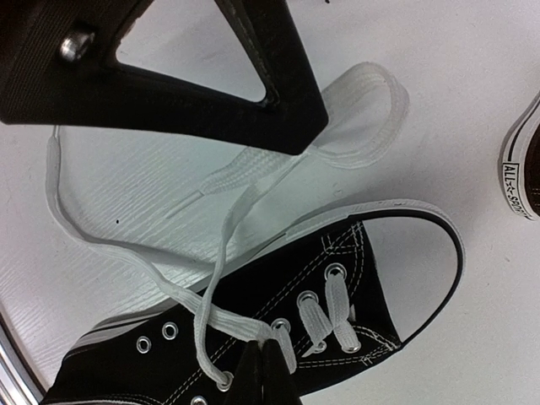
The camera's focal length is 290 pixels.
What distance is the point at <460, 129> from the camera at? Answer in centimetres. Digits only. 15.8
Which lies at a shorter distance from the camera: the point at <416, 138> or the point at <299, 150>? point at <299, 150>
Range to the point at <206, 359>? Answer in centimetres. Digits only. 11.0
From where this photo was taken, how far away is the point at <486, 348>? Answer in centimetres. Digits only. 15.3
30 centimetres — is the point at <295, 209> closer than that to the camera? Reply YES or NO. YES
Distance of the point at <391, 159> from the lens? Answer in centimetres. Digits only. 15.9
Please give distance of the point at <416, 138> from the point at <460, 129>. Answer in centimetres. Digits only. 3.7
